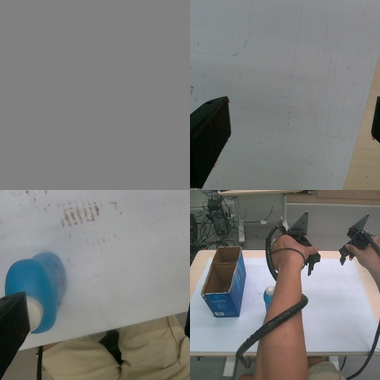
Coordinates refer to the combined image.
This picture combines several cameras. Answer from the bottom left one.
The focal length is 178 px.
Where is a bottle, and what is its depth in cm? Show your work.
Pixel: (38, 285)
Edges: (21, 260), (56, 310)
Size in the image = √((56 − 21)² + (310 − 260)²) = 61 px
Real size ≈ 6.8 cm
Distance from the camera = focal length × real size / size in the image = 178 × 6.8 / 61 = 19.8 cm
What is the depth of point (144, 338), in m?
0.502
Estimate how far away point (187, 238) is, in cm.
33.8
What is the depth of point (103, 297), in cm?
35.7
